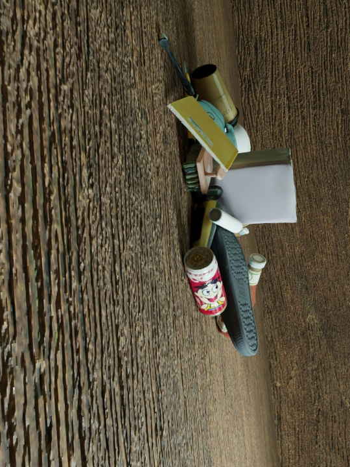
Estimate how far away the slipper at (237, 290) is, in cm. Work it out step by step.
Opposite edges: (225, 229), (244, 355)
Physical size parallel to the image plane: about 23.9 cm
Size in the image = sqrt((244 - 225)^2 + (355 - 229)^2) = 127 px
Focal length: about 590 px
Depth = focal length * physical size / size in the image = 590 * 23.9 / 127 = 111.0 cm
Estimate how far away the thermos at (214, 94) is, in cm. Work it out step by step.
Opposite edges: (203, 64), (230, 122)
Physical size parallel to the image plane: about 14.2 cm
Size in the image = sqrt((230 - 203)^2 + (122 - 64)^2) = 64 px
Depth = focal length * physical size / size in the image = 590 * 14.2 / 64 = 130.9 cm
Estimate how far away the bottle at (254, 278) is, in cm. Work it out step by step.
Opposite edges: (263, 256), (224, 336)
Physical size parallel to the image plane: about 18.4 cm
Size in the image = sqrt((263 - 224)^2 + (336 - 256)^2) = 89 px
Depth = focal length * physical size / size in the image = 590 * 18.4 / 89 = 122.0 cm
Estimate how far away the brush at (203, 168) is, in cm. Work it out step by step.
Opposite edges: (190, 147), (221, 178)
Physical size parallel to the image plane: about 8.1 cm
Size in the image = sqrt((221 - 190)^2 + (178 - 147)^2) = 44 px
Depth = focal length * physical size / size in the image = 590 * 8.1 / 44 = 108.6 cm
